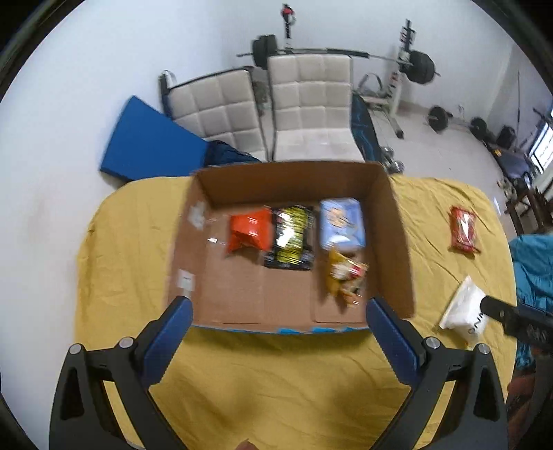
Input: What is the depth value of the spot at (253,234)? Reply in plain English.
Output: Roughly 35 centimetres.
Input: distance camera the spot at (372,345)
Reply in plain English.
Output: 30 centimetres from the camera.
Input: distance from camera to the spot at (257,362)? Reply in plain English.
Output: Looks like 30 centimetres.
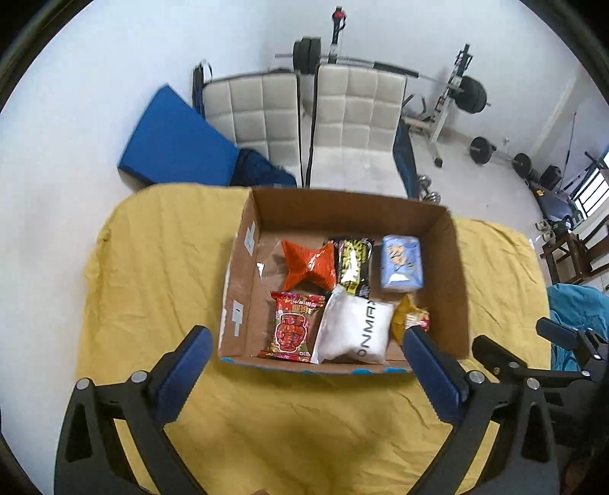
Input: What is the depth value of the spot at (448,396)? Reply in plain English.
Output: Roughly 6 centimetres.
Input: distance camera the spot at (112,330)
Reply in plain English.
Output: 33 centimetres from the camera.
Input: distance from camera to the spot at (424,91)? Reply in plain English.
Output: Looks like 147 centimetres.
